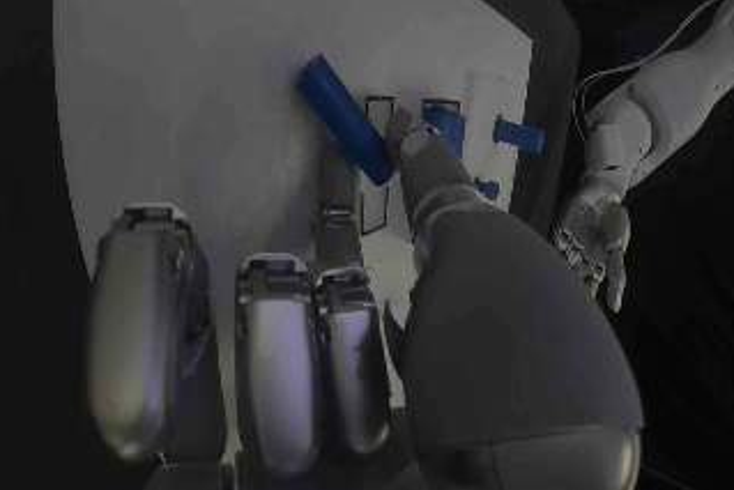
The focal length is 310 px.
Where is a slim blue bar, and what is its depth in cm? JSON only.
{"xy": [320, 88], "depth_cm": 11.7}
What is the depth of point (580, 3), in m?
0.989
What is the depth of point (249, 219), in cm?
12.3
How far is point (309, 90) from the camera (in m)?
0.117
